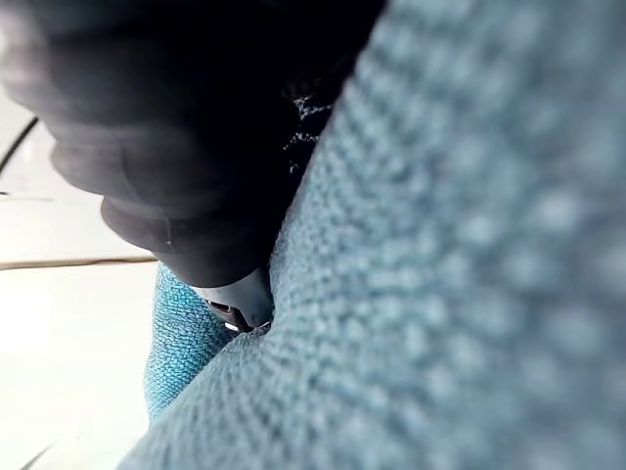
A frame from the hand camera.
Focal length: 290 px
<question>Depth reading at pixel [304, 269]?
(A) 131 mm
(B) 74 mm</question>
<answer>B</answer>
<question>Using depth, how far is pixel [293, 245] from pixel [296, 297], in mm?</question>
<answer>14 mm</answer>
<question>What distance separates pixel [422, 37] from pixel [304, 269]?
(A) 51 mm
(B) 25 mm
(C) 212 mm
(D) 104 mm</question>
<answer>A</answer>
